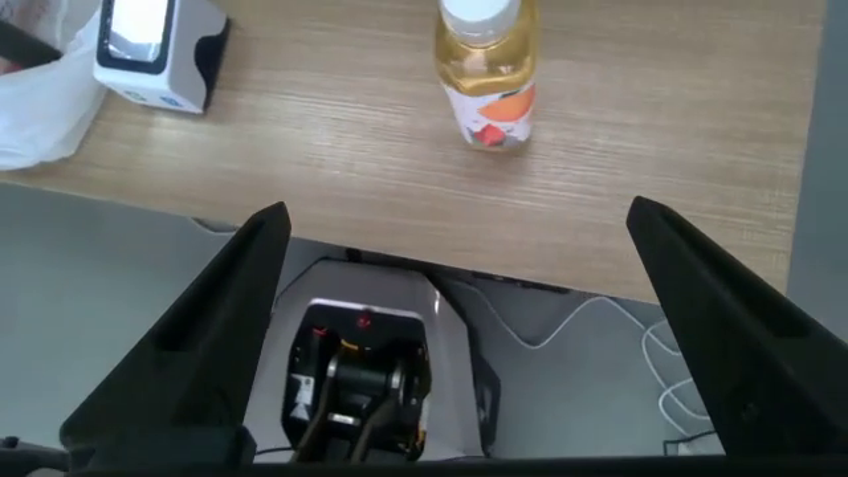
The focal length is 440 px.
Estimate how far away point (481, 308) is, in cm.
111.5
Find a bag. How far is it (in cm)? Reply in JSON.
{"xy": [51, 93], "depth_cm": 43.6}
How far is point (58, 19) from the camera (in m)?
0.51
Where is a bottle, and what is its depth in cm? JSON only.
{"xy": [486, 28], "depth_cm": 21.0}
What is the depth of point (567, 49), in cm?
38.2
